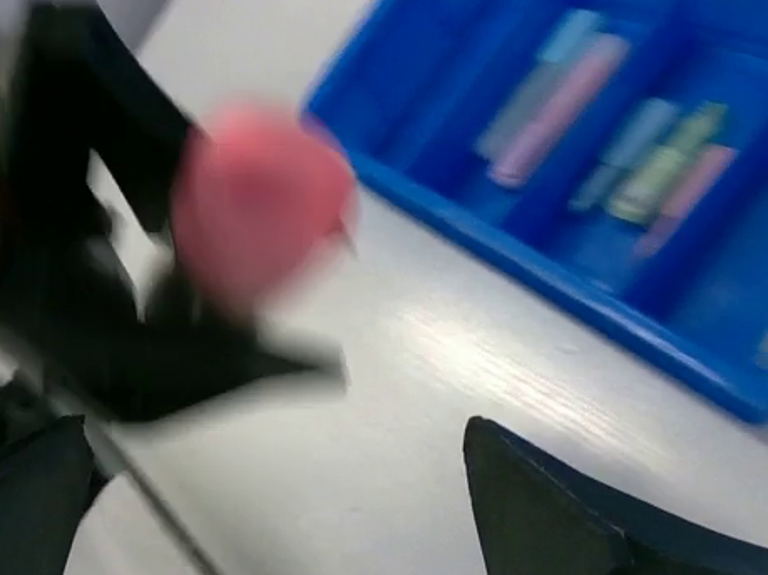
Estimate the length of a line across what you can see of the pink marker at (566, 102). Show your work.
Real size ≈ 11.9 cm
Edge pixels: (500, 184), (620, 37)
Size in the image = √((620 - 500)² + (184 - 37)²) = 190 px
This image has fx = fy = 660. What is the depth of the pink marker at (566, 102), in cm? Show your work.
Depth = focal length × real size / size in the image = 660 × 11.9 / 190 = 41.3 cm
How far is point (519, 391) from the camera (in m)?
0.412
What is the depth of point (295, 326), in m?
0.524
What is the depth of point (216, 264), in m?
0.167
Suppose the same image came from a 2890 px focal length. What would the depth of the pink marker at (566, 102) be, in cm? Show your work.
Depth = focal length × real size / size in the image = 2890 × 11.9 / 190 = 181.0 cm
